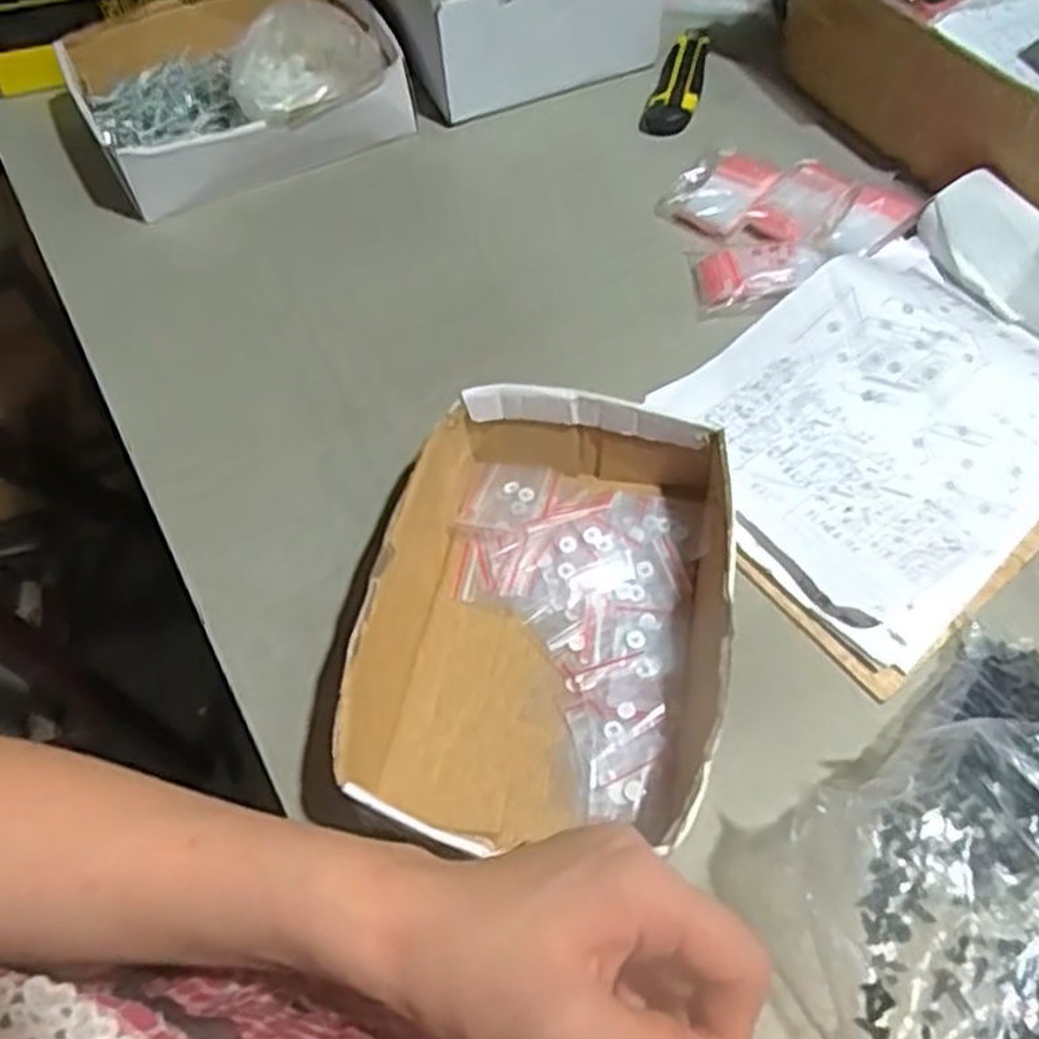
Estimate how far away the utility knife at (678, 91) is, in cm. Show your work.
Edges: (703, 32), (657, 137)
Actual span across the view ≈ 9.8 cm
Span in pixels = sqrt((703 - 657)^2 + (137 - 32)^2) = 115 px
Focal length ≈ 900 px
Distance from the camera = focal length * actual span / span in pixels = 900 * 9.8 / 115 = 76.7 cm
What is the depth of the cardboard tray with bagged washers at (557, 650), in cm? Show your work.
Edges: (498, 383), (498, 855)
Actual span across the view ≈ 25.3 cm
Span in pixels = 855 - 383 = 472 px
Distance from the camera = focal length * actual span / span in pixels = 900 * 25.3 / 472 = 48.2 cm
